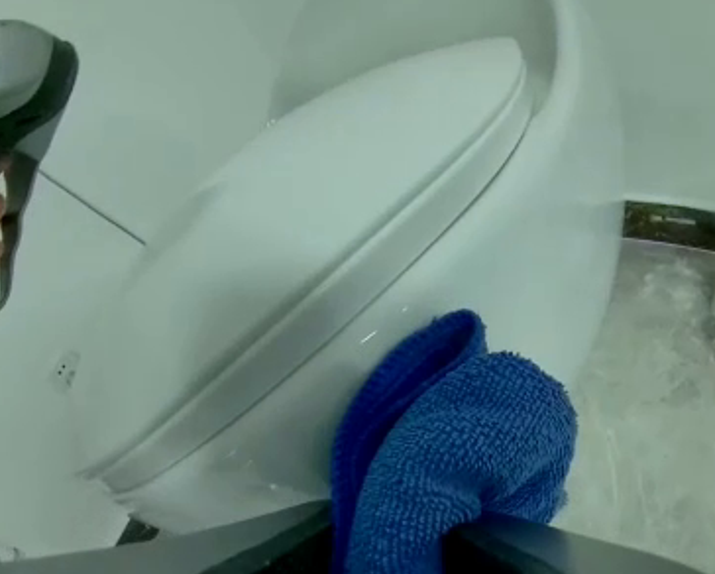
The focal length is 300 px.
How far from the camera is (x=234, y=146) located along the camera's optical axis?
0.793 m

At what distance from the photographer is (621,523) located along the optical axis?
21.4 cm

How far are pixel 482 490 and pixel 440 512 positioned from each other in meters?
0.016

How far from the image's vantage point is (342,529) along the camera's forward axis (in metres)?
0.069

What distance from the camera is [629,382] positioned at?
0.343 m

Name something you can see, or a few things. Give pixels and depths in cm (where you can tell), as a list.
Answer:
- cloth [435,451]: 7.1 cm
- toilet [594,158]

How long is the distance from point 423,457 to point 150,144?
0.878 m

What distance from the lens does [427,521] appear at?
0.058m

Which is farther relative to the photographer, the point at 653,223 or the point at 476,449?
the point at 653,223

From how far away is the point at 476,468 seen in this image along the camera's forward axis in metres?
0.067

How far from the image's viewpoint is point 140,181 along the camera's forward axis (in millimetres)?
643

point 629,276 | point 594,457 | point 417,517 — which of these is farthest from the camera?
point 629,276

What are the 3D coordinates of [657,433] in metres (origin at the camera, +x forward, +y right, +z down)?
(0.267, 0.433, 0.186)

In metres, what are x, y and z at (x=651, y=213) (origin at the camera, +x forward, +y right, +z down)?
(0.472, 0.611, -0.197)

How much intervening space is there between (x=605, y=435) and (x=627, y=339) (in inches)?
7.48

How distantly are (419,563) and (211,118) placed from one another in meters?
0.957

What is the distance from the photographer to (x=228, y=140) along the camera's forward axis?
780 millimetres

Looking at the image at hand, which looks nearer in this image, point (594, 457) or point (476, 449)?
point (476, 449)
